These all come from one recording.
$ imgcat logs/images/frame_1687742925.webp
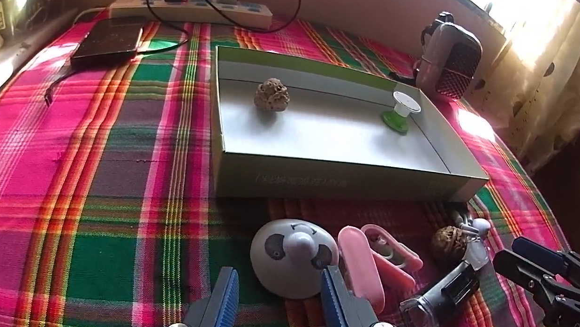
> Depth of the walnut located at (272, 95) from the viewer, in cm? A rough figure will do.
Around 22cm
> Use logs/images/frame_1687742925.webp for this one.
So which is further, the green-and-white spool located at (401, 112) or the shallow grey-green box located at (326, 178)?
The green-and-white spool
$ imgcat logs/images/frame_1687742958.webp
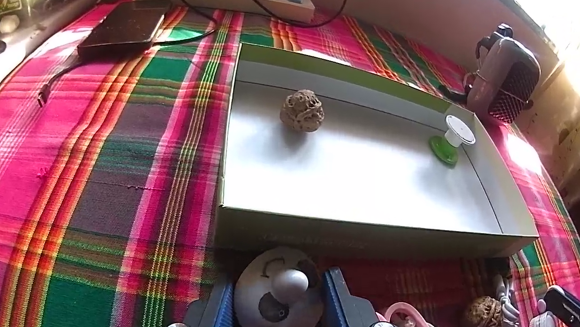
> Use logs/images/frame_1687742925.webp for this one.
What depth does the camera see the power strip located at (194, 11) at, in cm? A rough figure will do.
Around 35cm
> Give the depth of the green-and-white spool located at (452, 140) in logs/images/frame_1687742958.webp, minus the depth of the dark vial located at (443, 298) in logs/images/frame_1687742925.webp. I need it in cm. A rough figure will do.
8cm
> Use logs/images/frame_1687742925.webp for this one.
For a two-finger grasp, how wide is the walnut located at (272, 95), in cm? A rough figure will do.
Around 3cm
